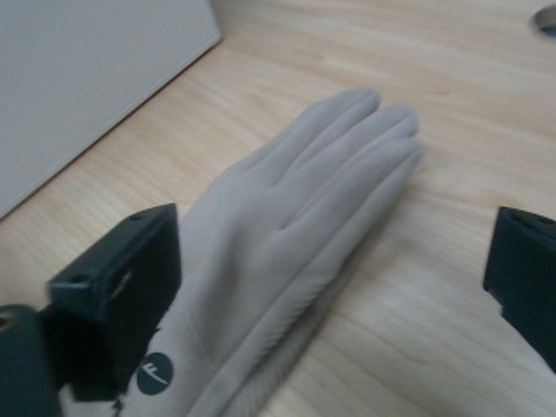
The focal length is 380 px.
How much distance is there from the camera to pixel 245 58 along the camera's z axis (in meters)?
0.309

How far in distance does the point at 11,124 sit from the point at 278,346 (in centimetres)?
21.2

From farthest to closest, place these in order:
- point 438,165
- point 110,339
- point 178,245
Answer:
point 438,165, point 178,245, point 110,339

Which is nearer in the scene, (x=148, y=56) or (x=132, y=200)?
(x=132, y=200)

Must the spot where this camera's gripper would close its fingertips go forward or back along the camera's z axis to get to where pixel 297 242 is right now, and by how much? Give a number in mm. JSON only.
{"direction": "forward", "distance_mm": 55}

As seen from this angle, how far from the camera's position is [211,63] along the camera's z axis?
1.031ft

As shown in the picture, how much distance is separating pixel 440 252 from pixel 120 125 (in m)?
0.243

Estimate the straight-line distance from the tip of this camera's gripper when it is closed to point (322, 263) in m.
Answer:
0.063

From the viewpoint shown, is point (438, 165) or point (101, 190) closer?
point (438, 165)

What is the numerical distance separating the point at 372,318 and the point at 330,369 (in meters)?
0.029

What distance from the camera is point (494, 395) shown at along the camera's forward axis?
14.5 centimetres

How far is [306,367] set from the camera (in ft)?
0.546

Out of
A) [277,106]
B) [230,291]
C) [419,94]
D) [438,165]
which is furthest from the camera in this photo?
[277,106]

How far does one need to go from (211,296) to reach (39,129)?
0.178m

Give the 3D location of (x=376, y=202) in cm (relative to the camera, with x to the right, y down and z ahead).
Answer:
(4.6, -0.3, 17.4)

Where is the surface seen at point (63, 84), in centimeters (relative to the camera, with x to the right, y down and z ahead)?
(-13.9, -8.1, 25.1)

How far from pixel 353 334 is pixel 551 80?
20.3 centimetres

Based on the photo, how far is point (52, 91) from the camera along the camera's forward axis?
248 mm

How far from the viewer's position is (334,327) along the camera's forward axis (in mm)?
173

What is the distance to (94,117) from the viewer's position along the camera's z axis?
27.5 centimetres

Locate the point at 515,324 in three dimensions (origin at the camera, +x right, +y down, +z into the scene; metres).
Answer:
(0.054, 0.026, 0.083)

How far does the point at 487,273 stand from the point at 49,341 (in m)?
0.095

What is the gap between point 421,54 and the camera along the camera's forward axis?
0.267m

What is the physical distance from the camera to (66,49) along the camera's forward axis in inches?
9.58

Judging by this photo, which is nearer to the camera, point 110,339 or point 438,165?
point 110,339

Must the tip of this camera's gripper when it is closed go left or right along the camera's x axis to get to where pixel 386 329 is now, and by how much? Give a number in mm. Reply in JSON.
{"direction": "right", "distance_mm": 35}

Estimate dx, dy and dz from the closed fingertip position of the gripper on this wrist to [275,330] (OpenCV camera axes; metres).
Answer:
(-0.015, 0.048, 0.055)
